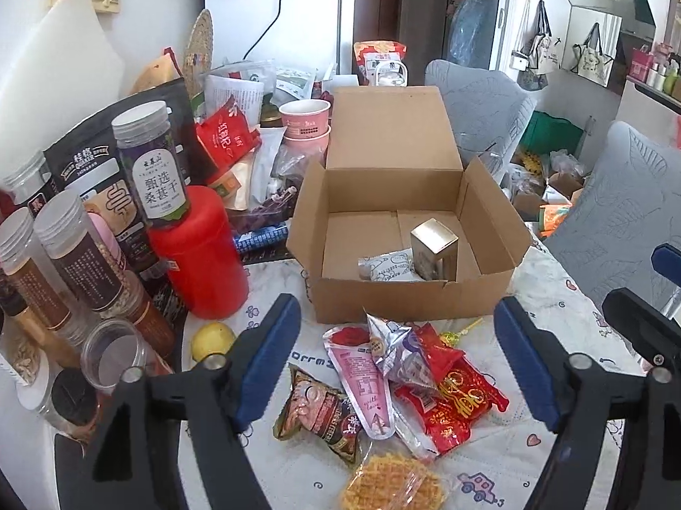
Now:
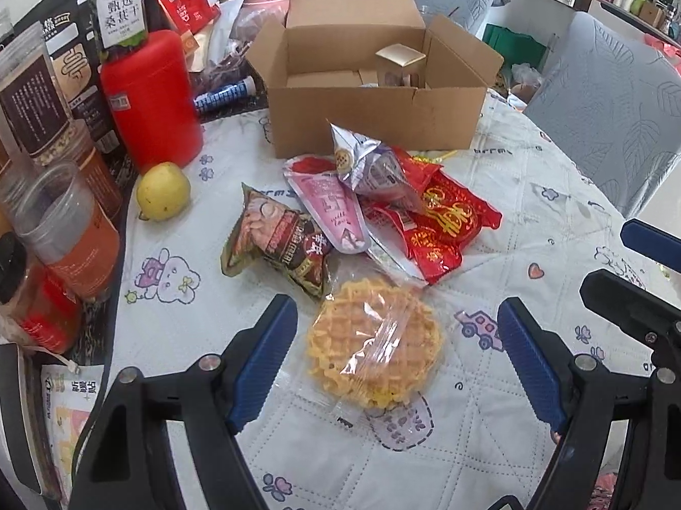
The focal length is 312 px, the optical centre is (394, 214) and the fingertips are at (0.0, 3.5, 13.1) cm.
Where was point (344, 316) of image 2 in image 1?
[370, 483]
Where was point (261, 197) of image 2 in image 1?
[305, 380]
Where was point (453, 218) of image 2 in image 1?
[467, 404]
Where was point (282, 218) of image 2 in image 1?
[324, 402]
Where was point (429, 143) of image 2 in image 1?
[457, 313]
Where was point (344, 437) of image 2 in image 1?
out of view
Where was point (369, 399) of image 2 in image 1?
out of view
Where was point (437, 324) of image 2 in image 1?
[441, 486]
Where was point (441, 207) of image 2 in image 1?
[458, 392]
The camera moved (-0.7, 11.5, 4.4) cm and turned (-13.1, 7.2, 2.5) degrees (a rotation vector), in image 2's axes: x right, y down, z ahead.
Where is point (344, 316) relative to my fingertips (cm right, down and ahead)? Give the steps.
Same point in image 1: (370, 483)
Lens distortion: too large to triangulate
Estimated depth ≈ 18.8 cm
Right of the camera ≈ -3.2 cm
Down from the camera ≈ 6.5 cm
Offset = (right, down, depth) - fingertips = (-3.2, 6.5, 18.8) - (0.0, 3.5, 13.1) = (-3.2, 3.0, 5.7) cm
Between the fingers? no
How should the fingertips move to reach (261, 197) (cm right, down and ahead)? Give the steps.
Same point in image 1: (305, 380)
Lens distortion: too large to triangulate
Estimated depth ≈ 23.3 cm
Right of the camera ≈ -10.6 cm
Down from the camera ≈ -1.4 cm
Offset = (right, down, depth) - fingertips = (-10.6, -1.4, 23.3) - (0.0, 3.5, 13.1) = (-10.6, -4.9, 10.2) cm
Between the fingers? no
